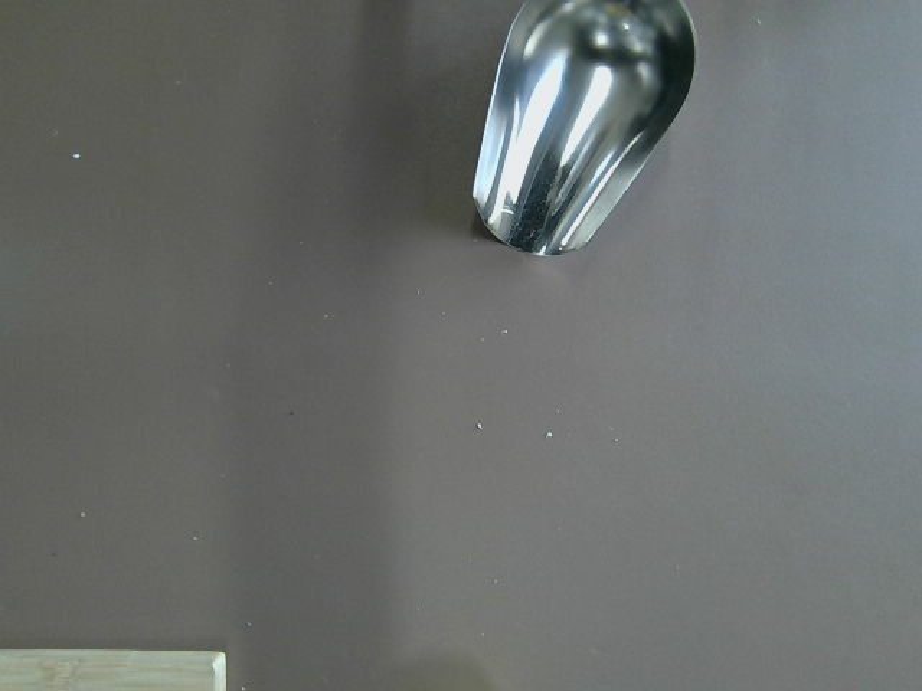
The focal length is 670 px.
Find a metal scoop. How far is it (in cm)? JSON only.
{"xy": [594, 79], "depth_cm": 35.2}
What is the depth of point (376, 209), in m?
0.379
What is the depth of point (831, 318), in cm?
37.8
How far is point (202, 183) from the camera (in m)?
0.379
